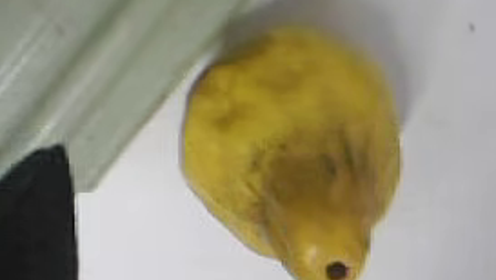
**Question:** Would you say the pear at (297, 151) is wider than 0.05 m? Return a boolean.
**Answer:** True

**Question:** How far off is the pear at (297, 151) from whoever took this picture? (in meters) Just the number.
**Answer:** 0.245

